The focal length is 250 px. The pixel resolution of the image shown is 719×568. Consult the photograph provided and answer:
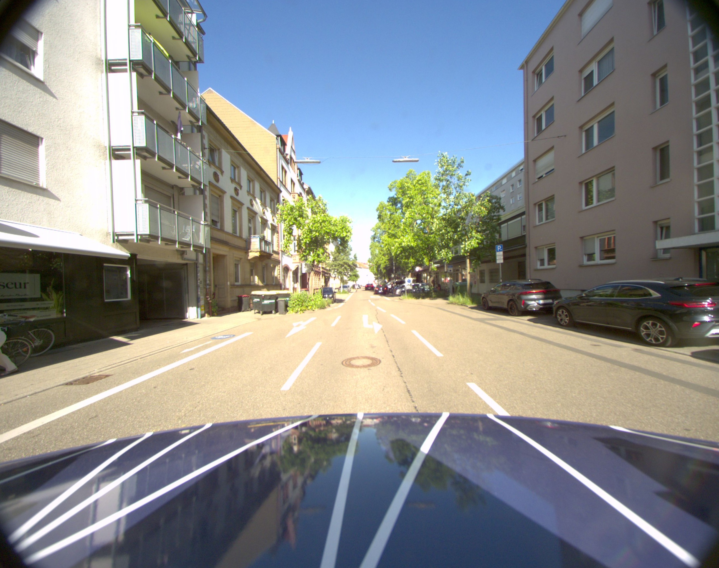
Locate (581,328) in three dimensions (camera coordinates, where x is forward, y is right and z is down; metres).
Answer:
(8.57, 7.48, 1.40)

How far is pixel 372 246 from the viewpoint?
2539 inches

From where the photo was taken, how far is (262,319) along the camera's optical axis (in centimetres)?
1355

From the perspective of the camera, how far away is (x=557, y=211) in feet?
46.3

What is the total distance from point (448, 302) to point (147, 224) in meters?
17.6

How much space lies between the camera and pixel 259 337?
8.73 metres

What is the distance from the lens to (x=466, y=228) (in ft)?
59.8

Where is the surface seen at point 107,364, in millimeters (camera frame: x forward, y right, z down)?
(6043, -6073, 1853)

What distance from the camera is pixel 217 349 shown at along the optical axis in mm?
7365

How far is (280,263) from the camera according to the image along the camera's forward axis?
82.0 ft

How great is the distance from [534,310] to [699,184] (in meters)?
6.30

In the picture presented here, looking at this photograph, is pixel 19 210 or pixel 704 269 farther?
pixel 704 269

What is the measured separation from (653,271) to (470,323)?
6957 mm

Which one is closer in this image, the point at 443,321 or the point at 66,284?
the point at 66,284

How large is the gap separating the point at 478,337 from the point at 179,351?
8816mm

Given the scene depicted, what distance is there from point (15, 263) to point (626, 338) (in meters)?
16.8

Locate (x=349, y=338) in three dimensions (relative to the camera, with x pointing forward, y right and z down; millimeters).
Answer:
(7911, -360, 1613)

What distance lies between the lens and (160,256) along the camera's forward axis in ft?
33.7

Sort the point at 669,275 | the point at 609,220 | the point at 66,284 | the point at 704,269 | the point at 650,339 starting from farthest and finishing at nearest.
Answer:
the point at 609,220 → the point at 669,275 → the point at 704,269 → the point at 66,284 → the point at 650,339

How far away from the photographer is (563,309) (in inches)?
331

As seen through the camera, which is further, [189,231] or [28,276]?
[189,231]

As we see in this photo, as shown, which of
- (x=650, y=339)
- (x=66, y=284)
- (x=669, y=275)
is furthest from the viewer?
(x=669, y=275)

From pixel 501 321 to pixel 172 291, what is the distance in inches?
599
